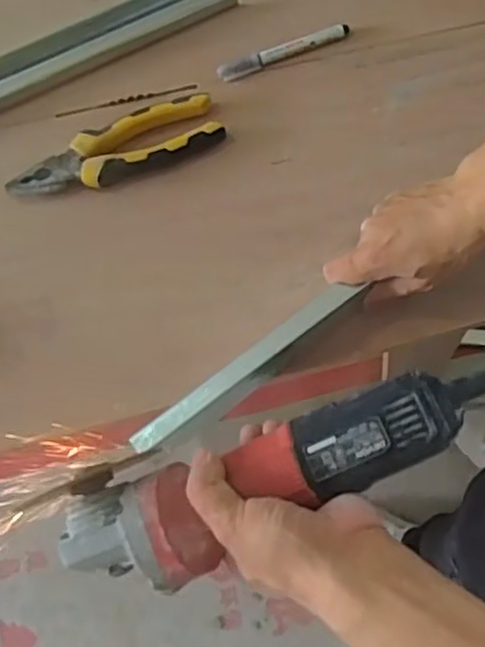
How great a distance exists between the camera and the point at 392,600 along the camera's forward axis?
0.373m

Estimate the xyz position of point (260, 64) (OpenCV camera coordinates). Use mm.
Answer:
(17, -246, 642)

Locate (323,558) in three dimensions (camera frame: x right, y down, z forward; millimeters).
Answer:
(45, 127, 390)

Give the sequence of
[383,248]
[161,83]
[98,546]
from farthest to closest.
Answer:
1. [161,83]
2. [383,248]
3. [98,546]

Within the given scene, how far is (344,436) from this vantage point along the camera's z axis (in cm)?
43.1

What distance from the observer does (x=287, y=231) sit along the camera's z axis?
1.970ft

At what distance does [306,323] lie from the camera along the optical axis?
533 mm

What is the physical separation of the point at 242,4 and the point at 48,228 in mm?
289

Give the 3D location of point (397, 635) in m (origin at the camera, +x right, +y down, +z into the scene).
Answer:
(0.079, 0.155, 0.359)

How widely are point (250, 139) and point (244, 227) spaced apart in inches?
3.32

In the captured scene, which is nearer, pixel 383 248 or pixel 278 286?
pixel 383 248

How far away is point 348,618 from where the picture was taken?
0.372m

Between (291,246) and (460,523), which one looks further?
(460,523)

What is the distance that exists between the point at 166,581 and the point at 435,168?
0.400m

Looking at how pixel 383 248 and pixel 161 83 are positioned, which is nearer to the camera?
pixel 383 248

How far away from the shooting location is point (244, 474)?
1.446 feet

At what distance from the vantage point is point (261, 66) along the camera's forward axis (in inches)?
25.24

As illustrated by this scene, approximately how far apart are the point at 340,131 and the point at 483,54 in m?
0.163

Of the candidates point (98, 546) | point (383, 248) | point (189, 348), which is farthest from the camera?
point (189, 348)

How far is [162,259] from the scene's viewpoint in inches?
24.16

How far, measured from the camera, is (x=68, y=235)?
625 mm

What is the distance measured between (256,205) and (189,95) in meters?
0.131

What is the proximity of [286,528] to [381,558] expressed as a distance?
0.055 m
